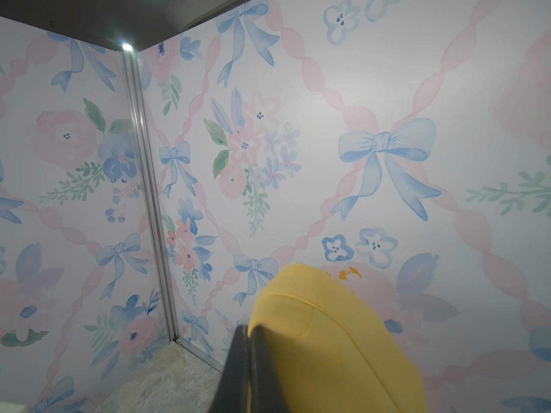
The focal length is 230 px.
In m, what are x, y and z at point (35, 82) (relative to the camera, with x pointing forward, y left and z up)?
(0.473, 0.558, 0.272)

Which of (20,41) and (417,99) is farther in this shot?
(20,41)

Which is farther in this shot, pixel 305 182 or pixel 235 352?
pixel 305 182

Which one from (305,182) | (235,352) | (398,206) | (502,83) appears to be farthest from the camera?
(305,182)

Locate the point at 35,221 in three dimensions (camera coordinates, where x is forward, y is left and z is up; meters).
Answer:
(0.496, 0.582, -0.035)

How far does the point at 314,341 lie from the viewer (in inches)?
3.86

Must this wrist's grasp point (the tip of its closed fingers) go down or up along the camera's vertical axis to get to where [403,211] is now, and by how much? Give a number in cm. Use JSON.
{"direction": "up", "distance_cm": 4.2}

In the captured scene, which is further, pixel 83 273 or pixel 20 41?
pixel 83 273

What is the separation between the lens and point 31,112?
1.548 feet

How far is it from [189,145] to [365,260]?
525 mm

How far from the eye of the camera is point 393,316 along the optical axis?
1.546ft

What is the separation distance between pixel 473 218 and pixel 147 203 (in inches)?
32.21

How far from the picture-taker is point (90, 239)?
607mm

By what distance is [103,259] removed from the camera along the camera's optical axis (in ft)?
2.110

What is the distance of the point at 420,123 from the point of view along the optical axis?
38.7cm

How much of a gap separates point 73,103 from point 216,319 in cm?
71.4

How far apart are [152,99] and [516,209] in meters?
0.830

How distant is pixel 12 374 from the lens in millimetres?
480

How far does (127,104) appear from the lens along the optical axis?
66.7cm

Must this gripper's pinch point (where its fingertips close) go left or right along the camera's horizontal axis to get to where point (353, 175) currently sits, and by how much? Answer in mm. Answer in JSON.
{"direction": "right", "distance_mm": 153}

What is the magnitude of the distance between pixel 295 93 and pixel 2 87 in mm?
620

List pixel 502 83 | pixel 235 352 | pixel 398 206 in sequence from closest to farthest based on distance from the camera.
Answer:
pixel 235 352 → pixel 502 83 → pixel 398 206

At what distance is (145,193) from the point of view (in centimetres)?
74.3

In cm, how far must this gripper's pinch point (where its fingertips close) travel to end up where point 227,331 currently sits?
72.7

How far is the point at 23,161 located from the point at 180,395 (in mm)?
714

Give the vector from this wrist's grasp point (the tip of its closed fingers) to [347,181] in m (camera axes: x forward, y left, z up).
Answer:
(0.365, -0.146, 0.095)

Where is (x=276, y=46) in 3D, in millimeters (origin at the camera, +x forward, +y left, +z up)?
(468, 2, 302)
